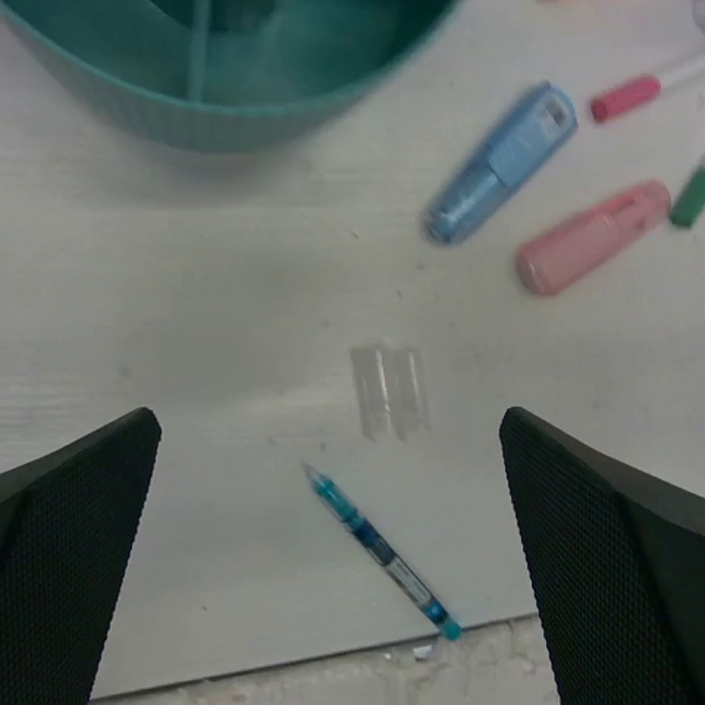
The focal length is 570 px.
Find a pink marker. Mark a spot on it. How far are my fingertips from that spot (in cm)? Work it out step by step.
Where the fingertips would meet: at (321, 451), depth ≈ 14.8 cm
Pink marker: at (554, 260), depth ≈ 26.2 cm
Forward = object depth − fingertip depth = 26.2 − 14.8 = 11.4 cm
Right of the fingertips ≈ 10.1 cm
Down from the fingertips ≈ -6.8 cm
Distance = √(forward² + right² + down²) = √(11.4² + 10.1² + (-6.8)²) = 16.7 cm
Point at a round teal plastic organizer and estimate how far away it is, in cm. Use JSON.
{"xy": [194, 74], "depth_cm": 20.3}
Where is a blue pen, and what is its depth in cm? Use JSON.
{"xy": [335, 500], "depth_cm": 26.1}
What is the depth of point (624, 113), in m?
0.275
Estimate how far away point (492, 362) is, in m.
0.277
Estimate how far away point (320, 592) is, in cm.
27.2
